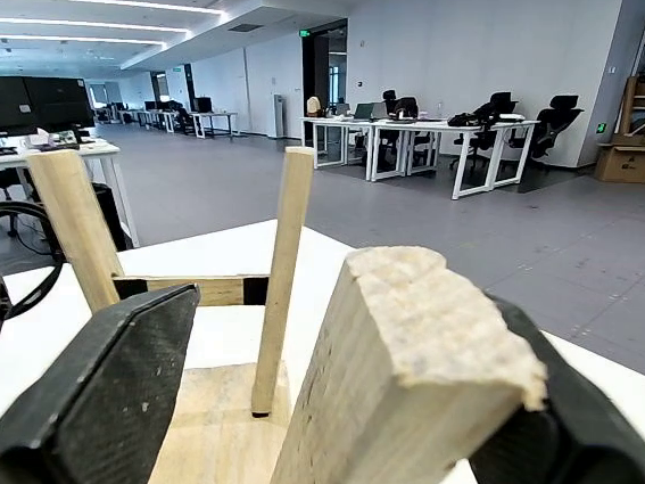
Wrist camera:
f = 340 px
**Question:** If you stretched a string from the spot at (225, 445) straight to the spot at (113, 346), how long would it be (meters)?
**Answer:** 0.190 m

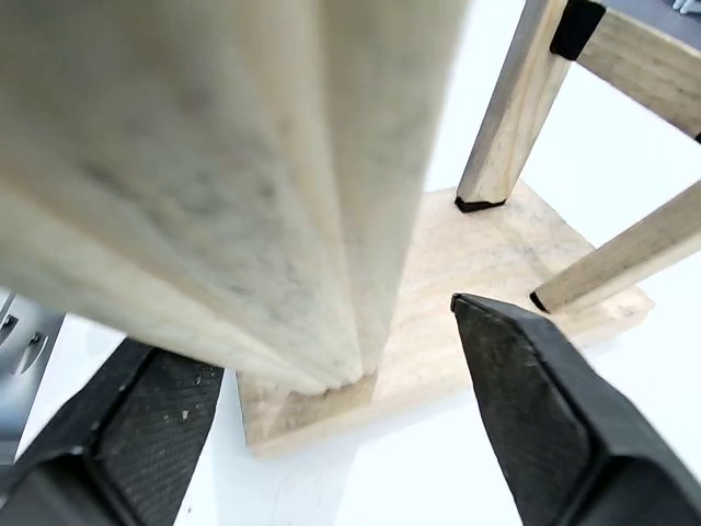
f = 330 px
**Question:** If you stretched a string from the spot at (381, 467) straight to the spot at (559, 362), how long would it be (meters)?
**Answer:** 0.122 m

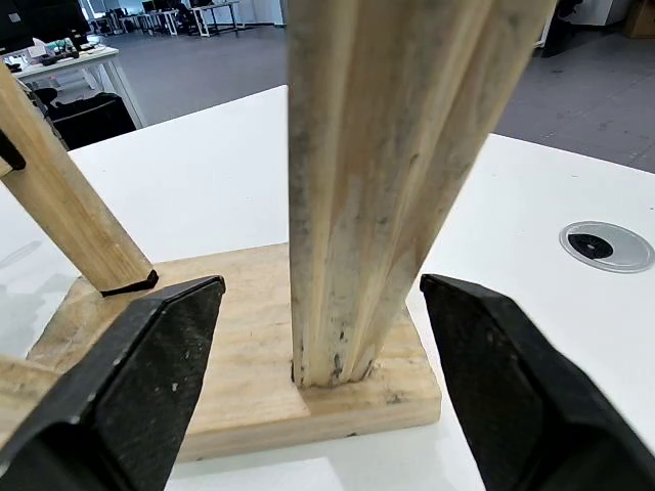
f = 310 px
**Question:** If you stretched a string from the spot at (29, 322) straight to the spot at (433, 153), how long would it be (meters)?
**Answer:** 0.335 m

